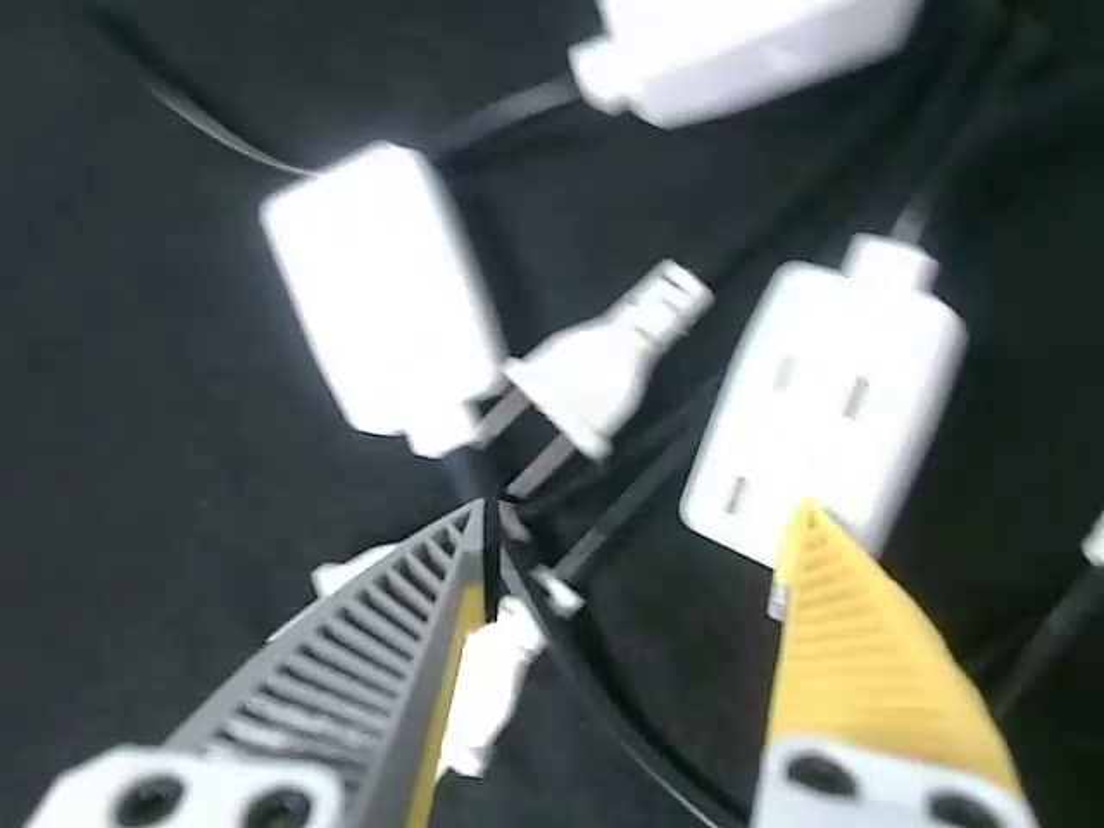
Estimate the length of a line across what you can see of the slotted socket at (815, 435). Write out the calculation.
True span: about 6.0 cm
Edge pixels: (762, 562), (898, 243)
Apparent span = sqrt((898 - 762)^2 + (562 - 243)^2) = 347 px
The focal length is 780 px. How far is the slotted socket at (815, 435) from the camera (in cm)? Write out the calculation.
Depth = focal length * true span / apparent span = 780 * 6.0 / 347 = 13.5 cm
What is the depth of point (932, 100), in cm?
14.6
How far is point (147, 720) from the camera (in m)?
0.167
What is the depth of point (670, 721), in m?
0.149
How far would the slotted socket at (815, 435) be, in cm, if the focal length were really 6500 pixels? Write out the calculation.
Depth = focal length * true span / apparent span = 6500 * 6.0 / 347 = 112.4 cm
